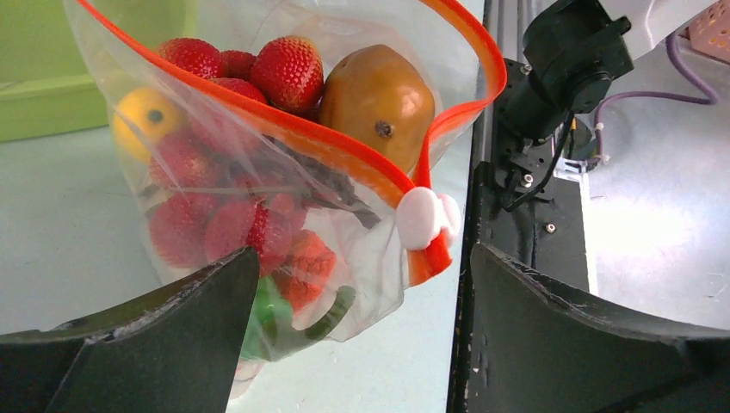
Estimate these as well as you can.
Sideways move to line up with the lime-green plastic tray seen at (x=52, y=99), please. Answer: 236 mm left
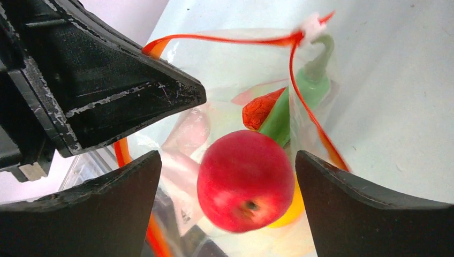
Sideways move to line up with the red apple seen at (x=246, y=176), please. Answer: 12 mm right
